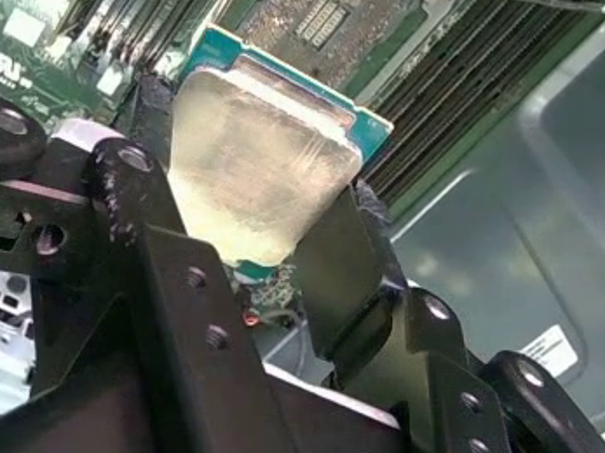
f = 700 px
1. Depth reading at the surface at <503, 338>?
25.2 centimeters
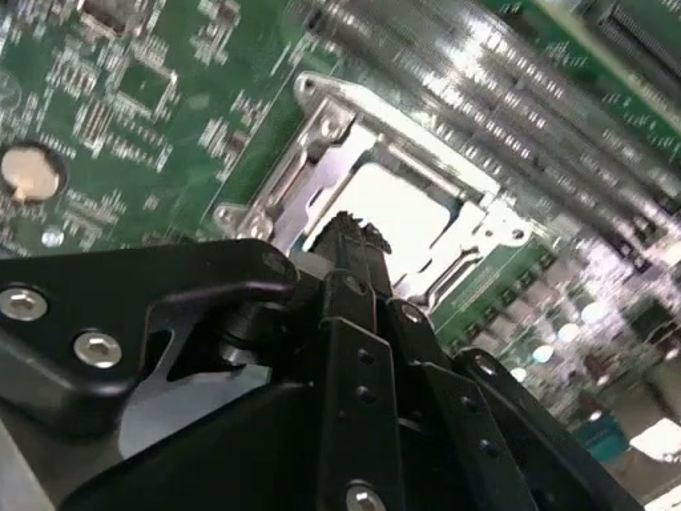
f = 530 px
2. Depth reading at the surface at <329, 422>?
7.2 centimeters
